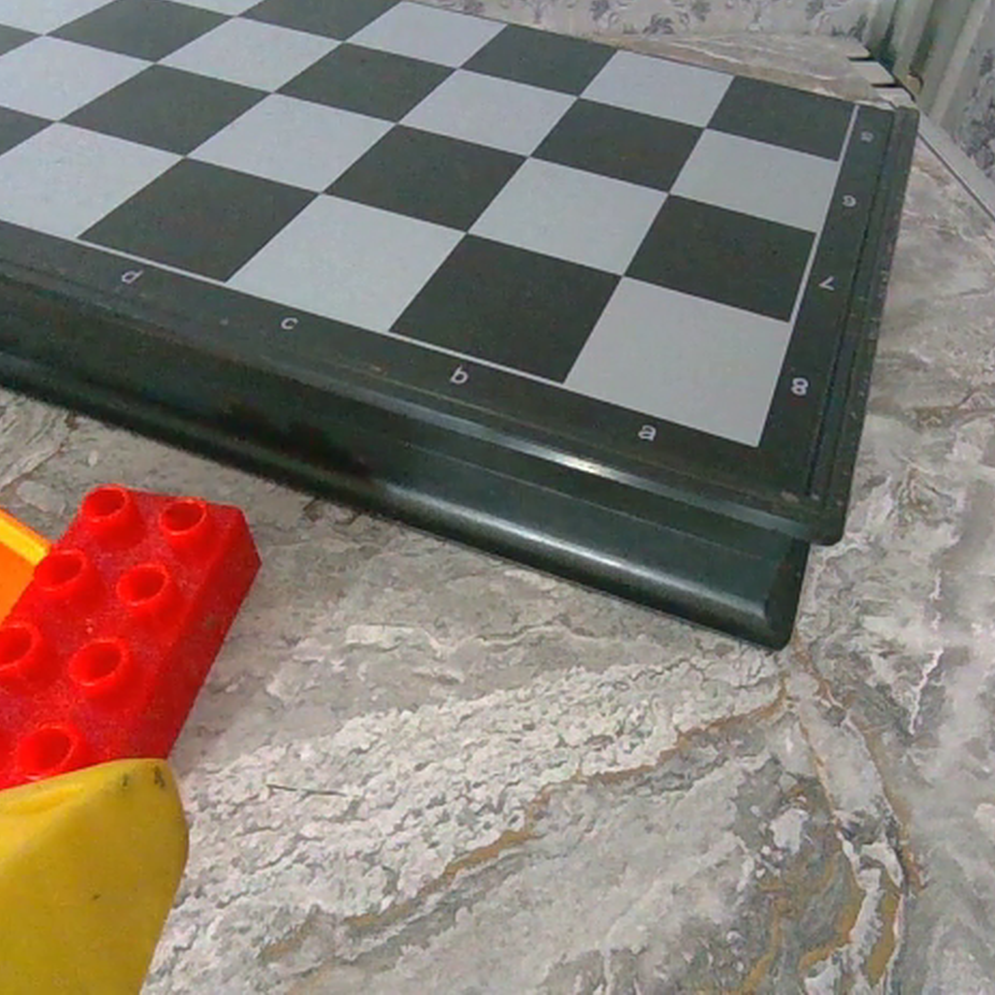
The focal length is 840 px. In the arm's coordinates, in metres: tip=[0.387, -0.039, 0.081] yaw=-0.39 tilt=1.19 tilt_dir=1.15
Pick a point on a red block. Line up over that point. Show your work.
Red block: at (95, 667)
Going straight down, the gripper lands at: (570, 950)
Gap right in the picture ≈ -0.084 m
Gap up in the picture ≈ 0.038 m
Picture right, in the arm's axes = (cos(yaw), sin(yaw)) = (cos(-0.39), sin(-0.39)) = (0.925, -0.380)
Picture up, in the arm's axes = (-sin(yaw), cos(yaw)) = (0.380, 0.925)
Move = gap right × picture right + gap up × picture up = -0.084 × (0.925, -0.380) + 0.038 × (0.380, 0.925) = (-0.063, 0.067) m
New position = tip + move = (0.387, -0.039) + (-0.063, 0.067) = (0.324, 0.028) m
Length of the move = √((-0.063)² + 0.067²) = 0.092 m
Lined up to begin with (within 0.02 m)? 0.092 ≥ 0.02, so no
